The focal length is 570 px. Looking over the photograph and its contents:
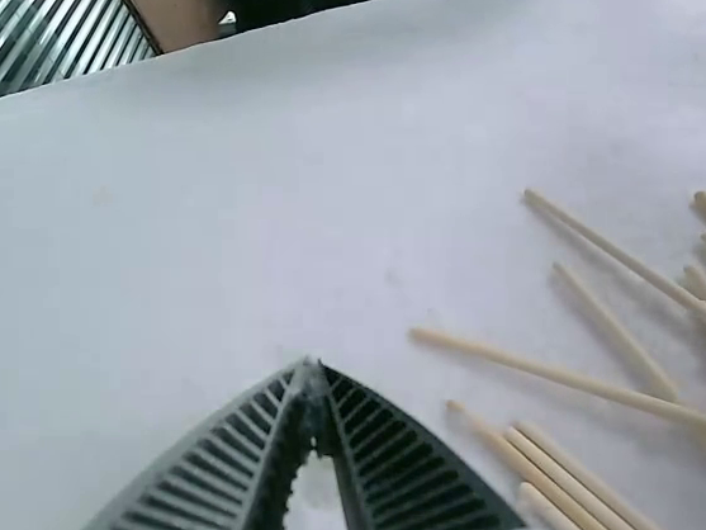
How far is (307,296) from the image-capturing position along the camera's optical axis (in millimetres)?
271

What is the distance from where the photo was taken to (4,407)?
0.278 meters

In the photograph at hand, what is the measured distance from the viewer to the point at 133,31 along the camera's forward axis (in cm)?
106.0

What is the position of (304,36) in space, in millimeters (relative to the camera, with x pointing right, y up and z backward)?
(-36, 169, -423)

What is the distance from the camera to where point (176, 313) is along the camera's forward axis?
0.286 m

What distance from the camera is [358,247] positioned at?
0.282 meters

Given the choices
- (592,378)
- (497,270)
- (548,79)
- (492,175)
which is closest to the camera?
(592,378)

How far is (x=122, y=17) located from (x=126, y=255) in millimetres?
877

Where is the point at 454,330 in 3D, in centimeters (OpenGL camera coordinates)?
(4.2, -2.7, -24.0)

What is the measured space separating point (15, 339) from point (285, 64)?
247 mm

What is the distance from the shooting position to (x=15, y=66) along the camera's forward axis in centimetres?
74.0

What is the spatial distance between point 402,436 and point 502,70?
285mm

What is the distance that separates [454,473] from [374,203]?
21.5 cm

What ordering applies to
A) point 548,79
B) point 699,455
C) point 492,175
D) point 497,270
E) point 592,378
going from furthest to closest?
point 548,79 > point 492,175 > point 497,270 > point 592,378 > point 699,455

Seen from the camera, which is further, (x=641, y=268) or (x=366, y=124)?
(x=366, y=124)

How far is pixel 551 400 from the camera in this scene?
8.30 inches

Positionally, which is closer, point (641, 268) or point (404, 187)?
point (641, 268)

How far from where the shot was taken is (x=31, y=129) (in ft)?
1.462

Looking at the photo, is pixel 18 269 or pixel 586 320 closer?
pixel 586 320

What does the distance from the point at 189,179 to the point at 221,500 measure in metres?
0.290

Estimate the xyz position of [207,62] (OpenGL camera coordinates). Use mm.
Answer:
(-112, 155, -438)

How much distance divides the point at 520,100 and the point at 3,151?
0.379 metres

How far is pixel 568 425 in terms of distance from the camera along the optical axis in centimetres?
20.3
